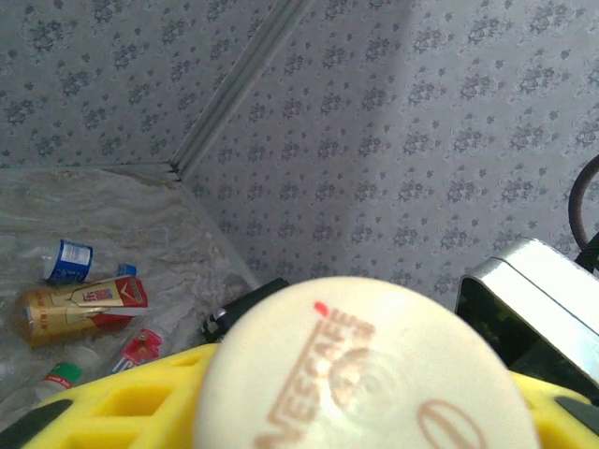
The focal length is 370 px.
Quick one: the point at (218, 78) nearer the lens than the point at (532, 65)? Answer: No.
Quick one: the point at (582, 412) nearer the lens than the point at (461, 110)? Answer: Yes.
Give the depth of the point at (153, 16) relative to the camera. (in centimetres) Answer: 55.4
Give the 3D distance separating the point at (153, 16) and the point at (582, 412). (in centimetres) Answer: 66.6
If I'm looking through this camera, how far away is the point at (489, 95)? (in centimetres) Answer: 59.8
